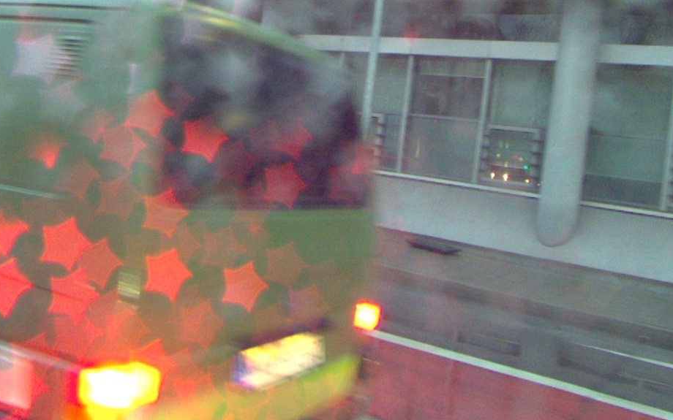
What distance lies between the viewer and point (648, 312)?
9.10 meters

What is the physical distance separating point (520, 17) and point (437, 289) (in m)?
5.51

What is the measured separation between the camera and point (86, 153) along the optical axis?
78.1 inches

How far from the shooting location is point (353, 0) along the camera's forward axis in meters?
14.2

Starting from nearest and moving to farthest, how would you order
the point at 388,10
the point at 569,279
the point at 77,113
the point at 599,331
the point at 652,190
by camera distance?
the point at 77,113, the point at 599,331, the point at 569,279, the point at 652,190, the point at 388,10

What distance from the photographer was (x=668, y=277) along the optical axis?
10.5m

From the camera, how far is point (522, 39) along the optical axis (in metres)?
12.4

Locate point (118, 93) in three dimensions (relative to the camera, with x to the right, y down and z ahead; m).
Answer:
(-0.62, -0.32, 2.02)

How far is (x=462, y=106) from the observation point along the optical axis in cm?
1762

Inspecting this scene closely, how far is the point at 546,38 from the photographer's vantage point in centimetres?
1223

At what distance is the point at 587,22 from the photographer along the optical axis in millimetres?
11080

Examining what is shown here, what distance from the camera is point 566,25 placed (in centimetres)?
1128

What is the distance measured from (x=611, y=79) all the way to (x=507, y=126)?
71.8 inches

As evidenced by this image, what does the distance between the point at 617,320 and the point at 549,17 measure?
575 centimetres

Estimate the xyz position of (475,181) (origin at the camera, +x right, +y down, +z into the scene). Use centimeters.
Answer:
(244, -50, 1277)

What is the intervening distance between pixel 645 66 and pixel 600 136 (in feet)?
4.07

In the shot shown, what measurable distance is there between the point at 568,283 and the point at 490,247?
1.56 metres

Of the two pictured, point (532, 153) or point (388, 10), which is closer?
point (532, 153)

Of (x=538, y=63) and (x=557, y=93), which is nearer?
(x=557, y=93)

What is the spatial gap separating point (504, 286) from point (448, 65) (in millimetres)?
5237

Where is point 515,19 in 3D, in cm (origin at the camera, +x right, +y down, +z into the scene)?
(312, -321, 1248)

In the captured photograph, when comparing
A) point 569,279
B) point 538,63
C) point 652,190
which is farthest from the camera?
point 538,63
